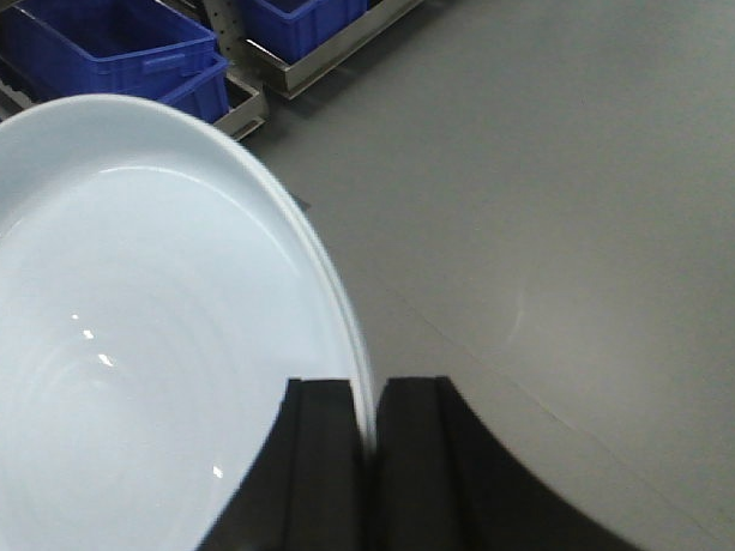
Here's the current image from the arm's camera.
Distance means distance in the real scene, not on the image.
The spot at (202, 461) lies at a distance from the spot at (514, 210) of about 1454 mm.
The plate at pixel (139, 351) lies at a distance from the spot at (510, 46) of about 1866 mm.
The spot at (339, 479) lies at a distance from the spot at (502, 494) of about 23 mm.
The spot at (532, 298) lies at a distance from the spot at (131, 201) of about 1313 mm.
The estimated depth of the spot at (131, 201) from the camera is 166 mm.
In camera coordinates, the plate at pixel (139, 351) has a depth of 162 mm.
